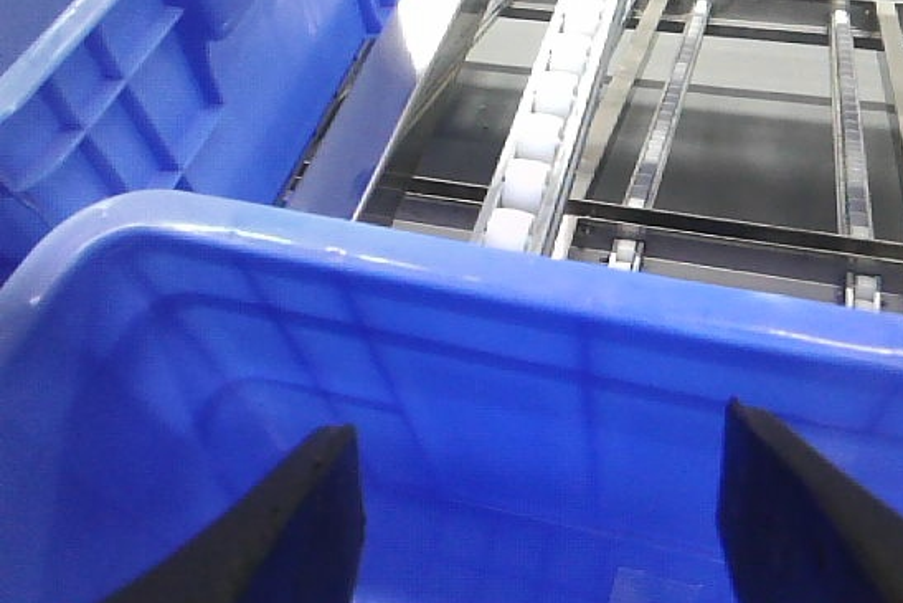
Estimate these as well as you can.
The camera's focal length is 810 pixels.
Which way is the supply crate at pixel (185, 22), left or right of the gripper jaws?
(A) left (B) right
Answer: (A)
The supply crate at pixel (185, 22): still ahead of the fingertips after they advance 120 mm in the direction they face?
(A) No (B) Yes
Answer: (B)
